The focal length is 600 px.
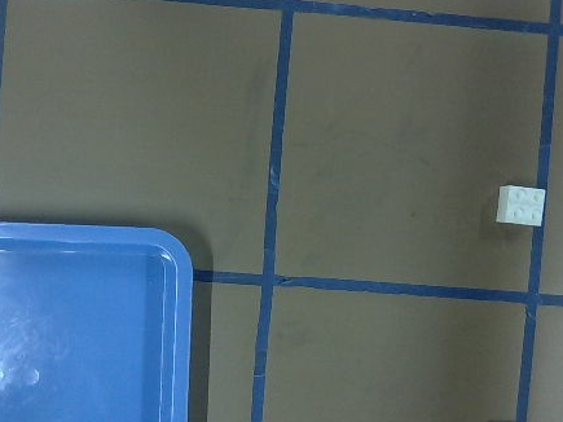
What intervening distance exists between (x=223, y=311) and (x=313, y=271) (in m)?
0.086

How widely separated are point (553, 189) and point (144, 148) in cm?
36.1

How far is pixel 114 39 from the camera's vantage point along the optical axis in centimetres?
50.9

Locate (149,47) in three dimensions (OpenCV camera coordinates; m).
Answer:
(-0.113, -0.140, 0.512)

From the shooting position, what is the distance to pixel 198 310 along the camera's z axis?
0.518 meters

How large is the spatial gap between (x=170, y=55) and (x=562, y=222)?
375 millimetres

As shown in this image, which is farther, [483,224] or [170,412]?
[483,224]

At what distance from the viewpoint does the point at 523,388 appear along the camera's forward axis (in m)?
0.545

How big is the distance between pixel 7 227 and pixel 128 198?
10.0cm

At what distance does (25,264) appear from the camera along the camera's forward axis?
0.502 meters

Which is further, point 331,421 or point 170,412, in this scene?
point 331,421

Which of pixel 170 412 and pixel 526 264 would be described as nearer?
pixel 170 412

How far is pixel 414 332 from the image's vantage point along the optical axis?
0.536 meters

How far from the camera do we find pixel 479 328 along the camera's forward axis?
54.1 cm

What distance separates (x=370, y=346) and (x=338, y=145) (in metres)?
0.178

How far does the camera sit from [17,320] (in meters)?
0.502

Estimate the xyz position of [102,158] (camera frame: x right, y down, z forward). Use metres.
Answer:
(-0.153, -0.045, 0.509)

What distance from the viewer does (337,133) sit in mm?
528

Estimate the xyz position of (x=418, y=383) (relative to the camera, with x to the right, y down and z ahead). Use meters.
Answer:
(0.121, 0.153, 0.536)

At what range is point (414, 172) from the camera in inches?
21.03

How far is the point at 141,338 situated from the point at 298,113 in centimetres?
23.7
